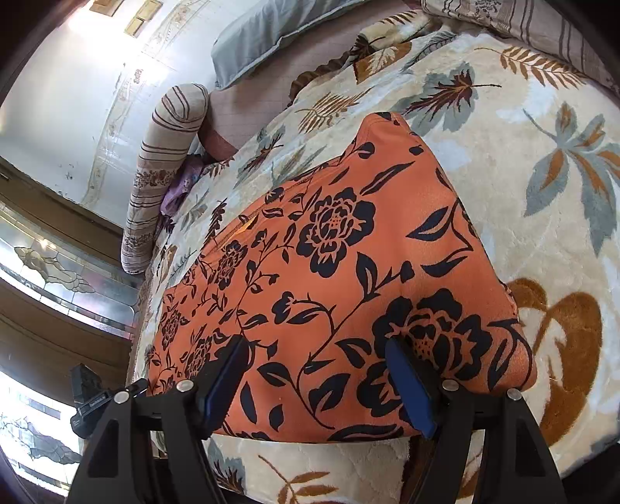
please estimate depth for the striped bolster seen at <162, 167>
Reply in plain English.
The depth of the striped bolster seen at <162, 167> is 508 mm.
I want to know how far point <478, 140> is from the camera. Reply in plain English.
The camera depth at point <478, 140> is 149 mm.
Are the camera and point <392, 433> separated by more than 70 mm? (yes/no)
Yes
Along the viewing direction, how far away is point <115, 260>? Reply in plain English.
From the viewpoint of this photo, point <115, 260> is 956 mm away.
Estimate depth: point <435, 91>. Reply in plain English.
The camera sees point <435, 91> at a depth of 201 mm.
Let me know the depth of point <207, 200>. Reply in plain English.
From the lens, point <207, 200> is about 561 mm away.
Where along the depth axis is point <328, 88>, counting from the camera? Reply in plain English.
Looking through the camera, point <328, 88> is about 383 mm away.
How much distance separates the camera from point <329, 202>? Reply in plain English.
The distance between the camera and point <329, 202> comes out to 202 mm.
